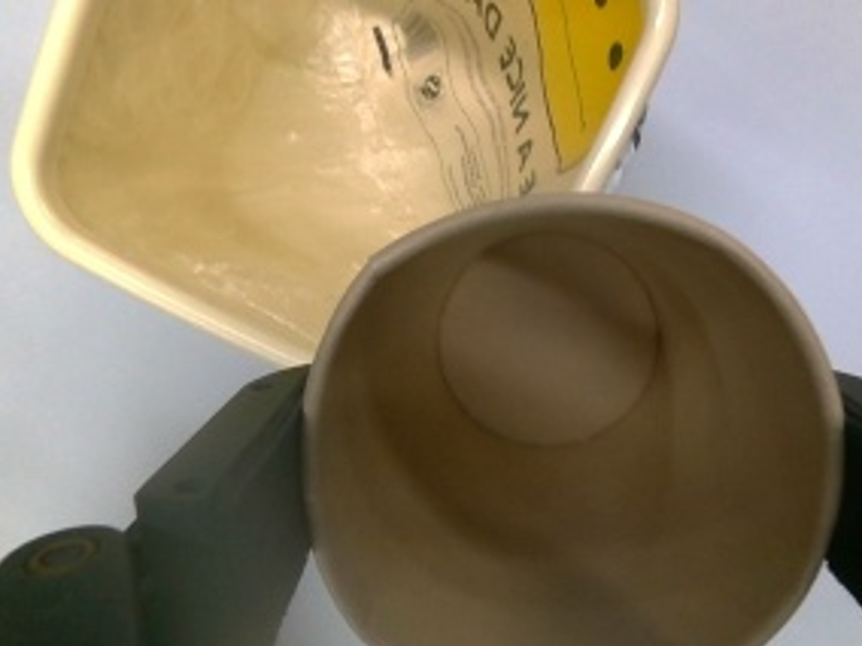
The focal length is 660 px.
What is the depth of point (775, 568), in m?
0.090
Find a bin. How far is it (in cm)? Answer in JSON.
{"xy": [201, 168], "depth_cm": 28.5}
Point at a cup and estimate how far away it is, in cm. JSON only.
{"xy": [569, 456], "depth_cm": 17.0}
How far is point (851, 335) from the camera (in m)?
0.358
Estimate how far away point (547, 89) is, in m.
0.255
